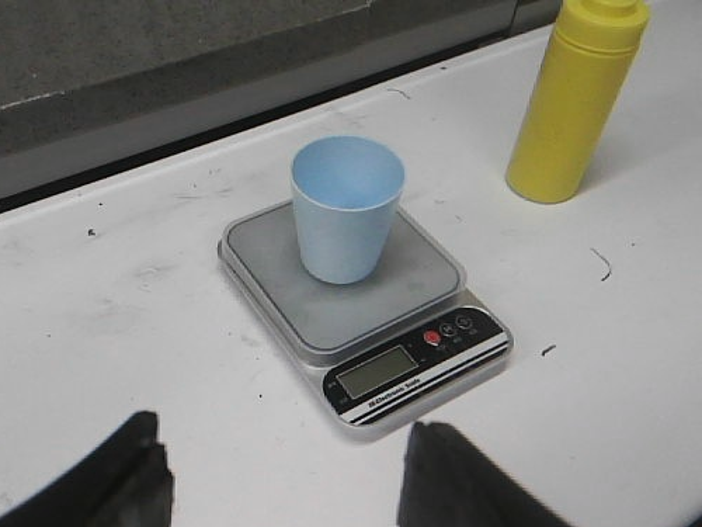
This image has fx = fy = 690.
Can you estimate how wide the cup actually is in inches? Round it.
around 3 in

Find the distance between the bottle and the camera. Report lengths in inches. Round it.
around 19 in

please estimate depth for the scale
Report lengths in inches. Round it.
around 19 in

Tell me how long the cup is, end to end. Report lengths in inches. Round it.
around 4 in

